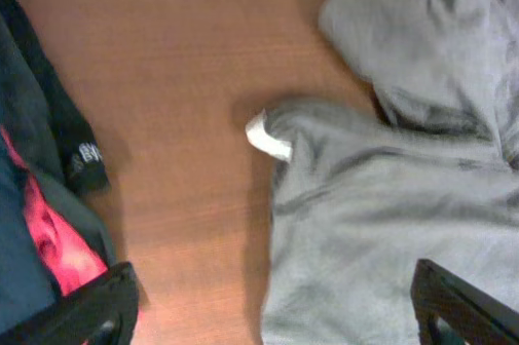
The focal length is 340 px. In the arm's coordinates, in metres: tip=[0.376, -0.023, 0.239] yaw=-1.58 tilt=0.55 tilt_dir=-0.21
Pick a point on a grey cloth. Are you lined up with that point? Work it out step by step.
Grey cloth: at (462, 186)
Where the gripper would land: (246, 214)
Gap right in the image ≈ 0.245 m
Gap up in the image ≈ 0.031 m
Image right, in the arm's axes = (cos(yaw), sin(yaw)) = (cos(-1.58), sin(-1.58)) = (-0.009, -1.000)
Image up, in the arm's axes = (-sin(yaw), cos(yaw)) = (1.000, -0.009)
Move = gap right · image right + gap up · image up = 0.245 · (-0.009, -1.000) + 0.031 · (1.000, -0.009) = (0.029, -0.245) m
Target = tip + move = (0.376, -0.023) + (0.029, -0.245) = (0.405, -0.268) m
Distance to move = √(0.029² + (-0.245)²) = 0.247 m
Lined up (within 0.02 m)? 0.247 ≥ 0.02, so no
